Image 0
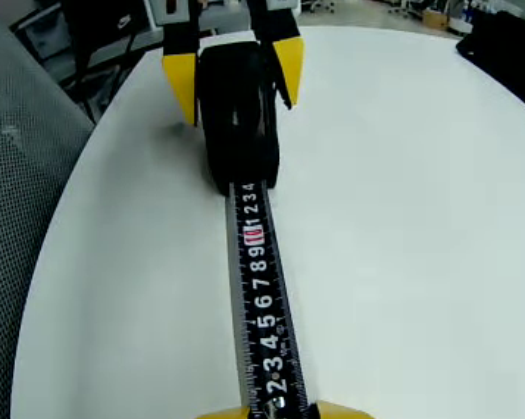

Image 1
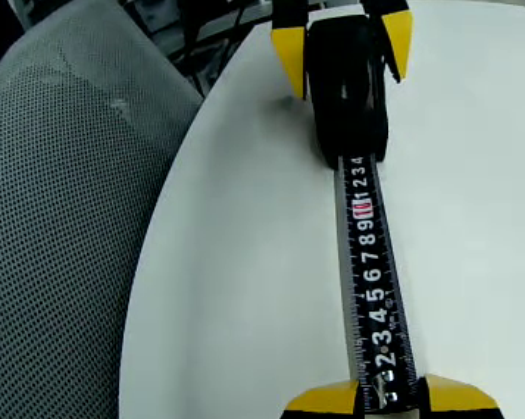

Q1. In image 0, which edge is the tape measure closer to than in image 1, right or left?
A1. left

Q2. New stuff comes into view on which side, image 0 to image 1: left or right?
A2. left

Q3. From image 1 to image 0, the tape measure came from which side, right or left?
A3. right

